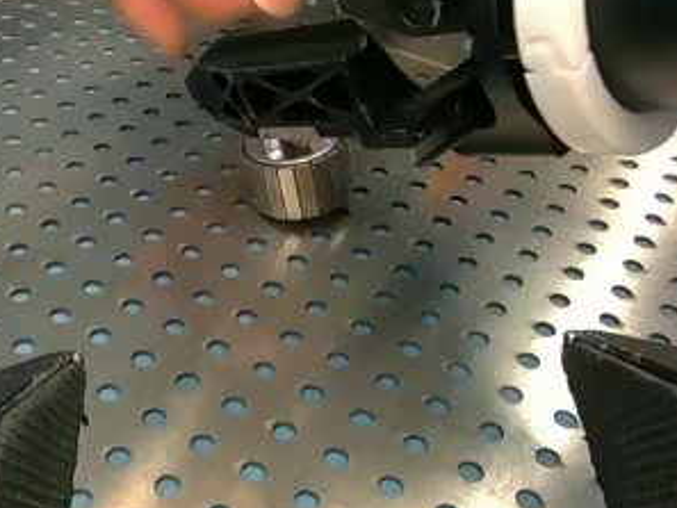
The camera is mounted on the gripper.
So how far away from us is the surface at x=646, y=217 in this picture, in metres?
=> Approximately 0.314 metres.
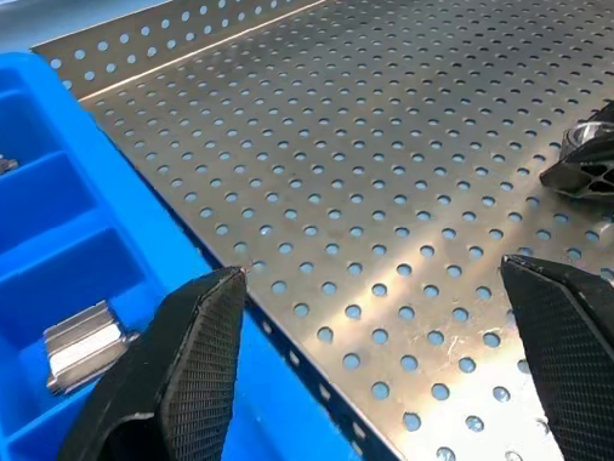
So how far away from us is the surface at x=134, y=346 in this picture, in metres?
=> Approximately 0.074 metres.
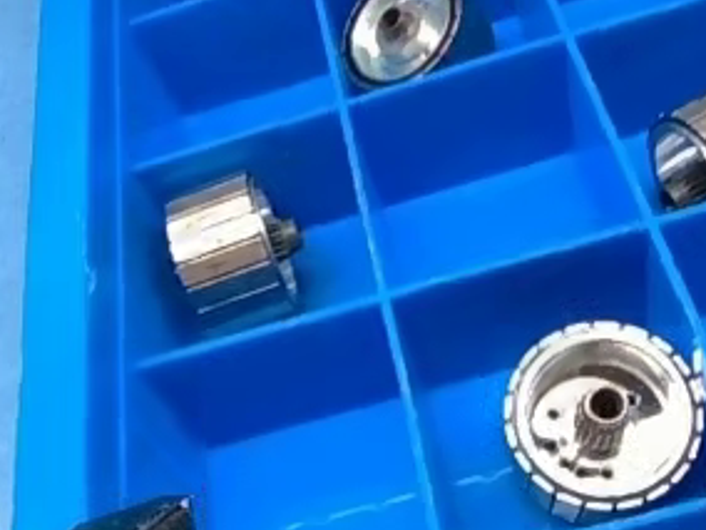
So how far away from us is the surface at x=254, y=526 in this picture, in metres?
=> Approximately 0.204 metres.
